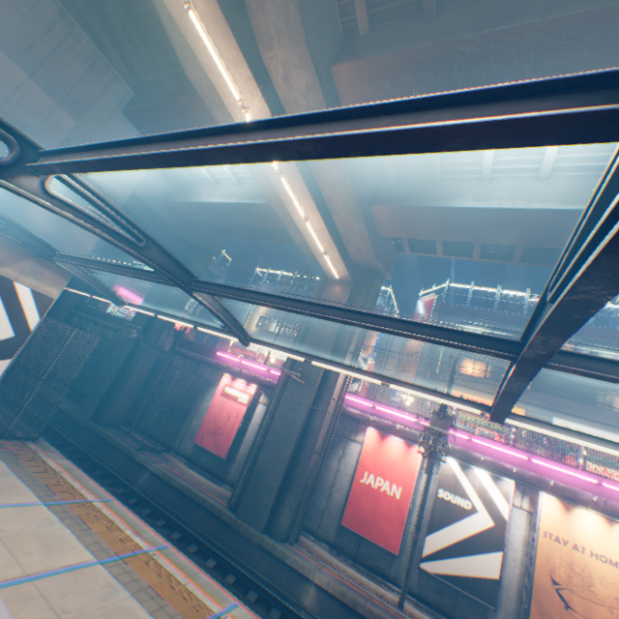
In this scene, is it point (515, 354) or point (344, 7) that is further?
point (344, 7)

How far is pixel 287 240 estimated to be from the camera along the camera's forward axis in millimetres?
21719

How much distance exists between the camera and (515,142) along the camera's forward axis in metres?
1.82

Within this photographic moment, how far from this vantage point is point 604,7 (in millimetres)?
5957

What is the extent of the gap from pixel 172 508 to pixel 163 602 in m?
8.31

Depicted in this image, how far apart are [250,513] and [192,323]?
29.1 ft

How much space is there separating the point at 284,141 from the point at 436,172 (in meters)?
11.5

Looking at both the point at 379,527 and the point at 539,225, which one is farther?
the point at 379,527

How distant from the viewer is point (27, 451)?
11945 mm

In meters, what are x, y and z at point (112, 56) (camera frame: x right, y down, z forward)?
(-8.42, -10.81, 13.23)

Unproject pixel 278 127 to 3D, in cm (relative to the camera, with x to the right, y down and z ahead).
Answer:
(-27, -159, 270)

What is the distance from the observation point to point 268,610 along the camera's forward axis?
1047cm

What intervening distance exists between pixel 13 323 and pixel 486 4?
673 inches

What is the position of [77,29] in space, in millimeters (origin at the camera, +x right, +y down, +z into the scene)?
(-8818, -10658, 11781)

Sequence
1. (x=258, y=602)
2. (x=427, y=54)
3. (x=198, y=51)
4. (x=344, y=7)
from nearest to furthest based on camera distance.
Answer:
1. (x=427, y=54)
2. (x=198, y=51)
3. (x=344, y=7)
4. (x=258, y=602)

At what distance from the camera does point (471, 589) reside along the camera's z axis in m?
11.5

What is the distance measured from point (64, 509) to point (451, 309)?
28.2 metres

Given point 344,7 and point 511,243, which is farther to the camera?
point 511,243

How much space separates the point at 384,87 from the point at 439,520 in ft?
51.9

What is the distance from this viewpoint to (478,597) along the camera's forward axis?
11.4 metres

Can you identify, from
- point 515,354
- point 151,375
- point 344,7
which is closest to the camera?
point 515,354

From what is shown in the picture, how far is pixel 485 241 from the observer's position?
1262 centimetres

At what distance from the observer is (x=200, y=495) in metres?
14.8
